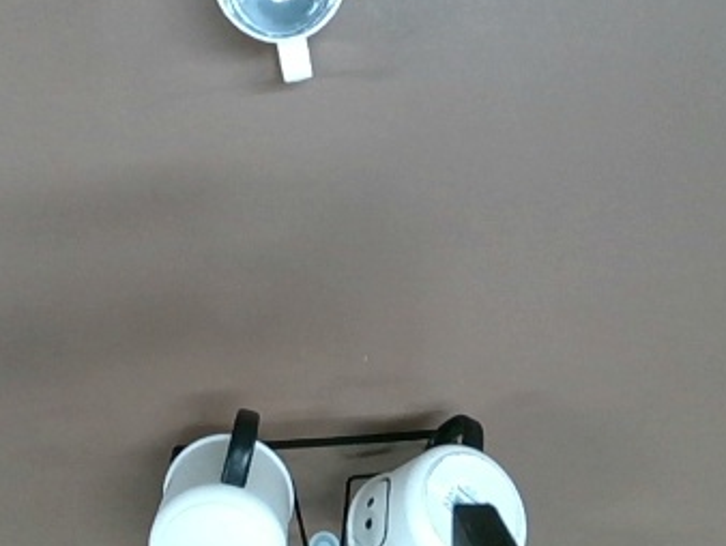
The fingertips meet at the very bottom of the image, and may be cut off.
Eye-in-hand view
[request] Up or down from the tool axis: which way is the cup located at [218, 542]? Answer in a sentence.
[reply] To aim directly at the cup located at [218, 542], the end effector must shift, in its own frame, down.
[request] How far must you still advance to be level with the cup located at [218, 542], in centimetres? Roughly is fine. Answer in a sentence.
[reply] In the pointing direction, the distance still to close between the jaws and the cup located at [218, 542] is 36 cm.
